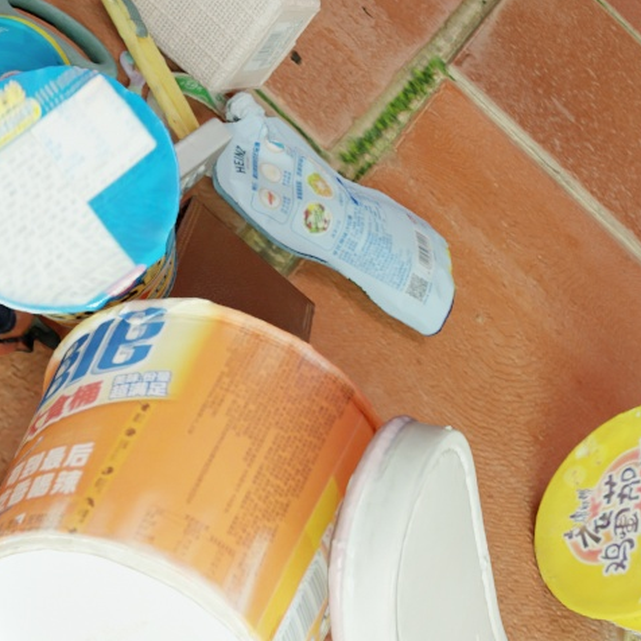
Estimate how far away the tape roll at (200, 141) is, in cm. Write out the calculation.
Opposite edges: (186, 74), (188, 189)
Real span ≈ 7.4 cm
Apparent span = √((188 − 186)² + (189 − 74)²) = 115 px
Focal length ≈ 1240 px
Depth = focal length × real span ÷ apparent span = 1240 × 7.4 ÷ 115 = 79.8 cm
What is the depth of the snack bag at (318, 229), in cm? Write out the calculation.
Opposite edges: (226, 144), (451, 308)
Real span ≈ 17.8 cm
Apparent span = √((451 − 226)² + (308 − 144)²) = 278 px
Depth = focal length × real span ÷ apparent span = 1240 × 17.8 ÷ 278 = 79.4 cm
